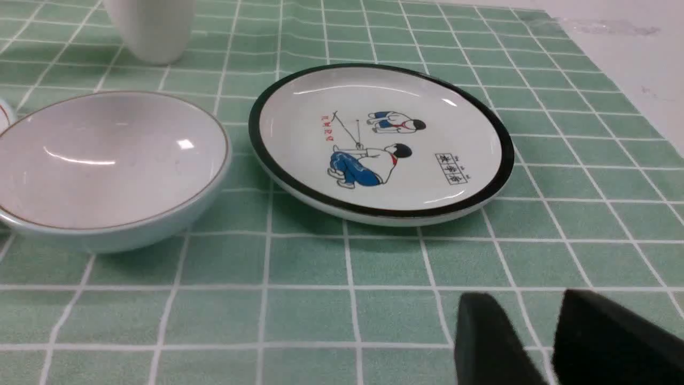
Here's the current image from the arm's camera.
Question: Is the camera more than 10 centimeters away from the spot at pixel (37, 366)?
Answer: yes

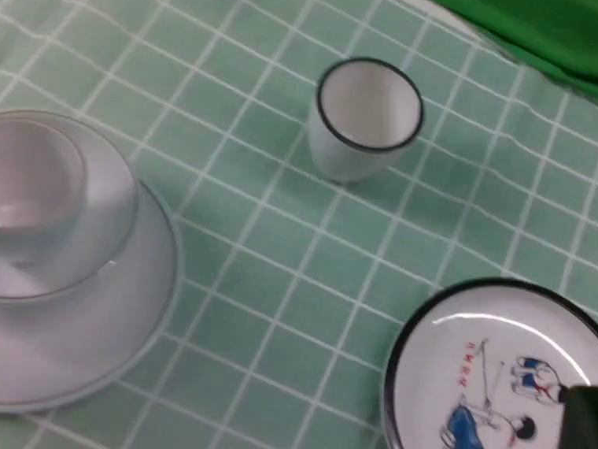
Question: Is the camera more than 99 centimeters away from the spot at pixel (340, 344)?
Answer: no

